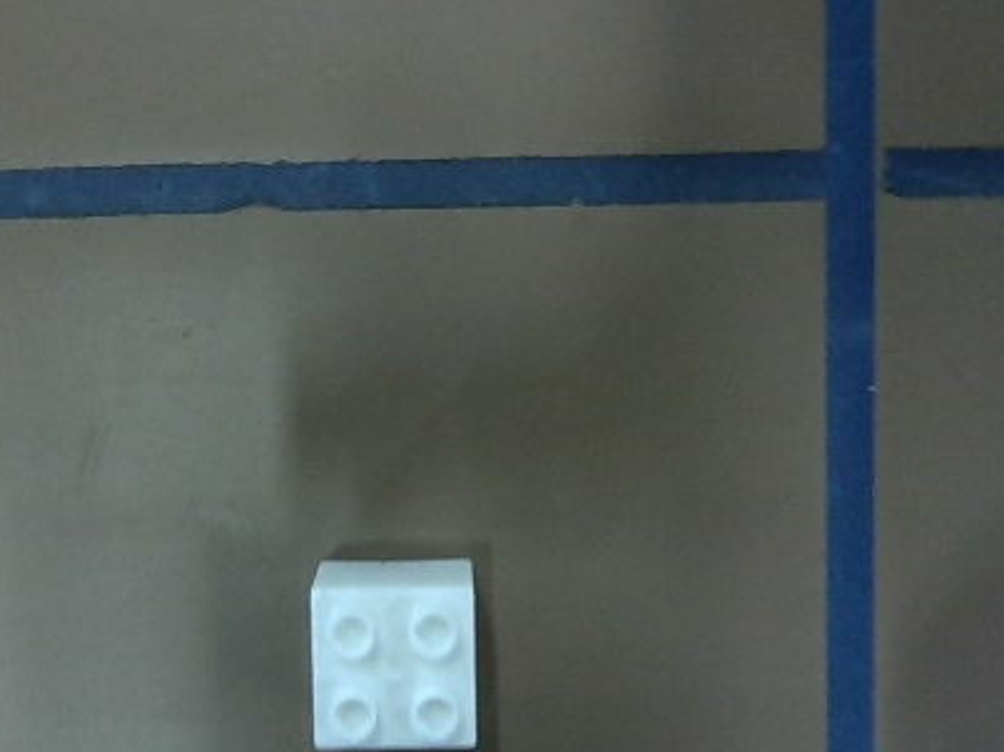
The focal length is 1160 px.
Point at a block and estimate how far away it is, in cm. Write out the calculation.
Pixel: (389, 618)
Edges: (392, 560), (395, 749)
Apparent size = sqrt((395 - 392)**2 + (749 - 560)**2) = 189 px
Real size ~ 3.6 cm
Distance = focal length * real size / apparent size = 1160 * 3.6 / 189 = 22.1 cm
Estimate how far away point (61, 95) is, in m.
0.233
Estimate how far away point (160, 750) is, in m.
0.246
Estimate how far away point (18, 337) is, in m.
0.238
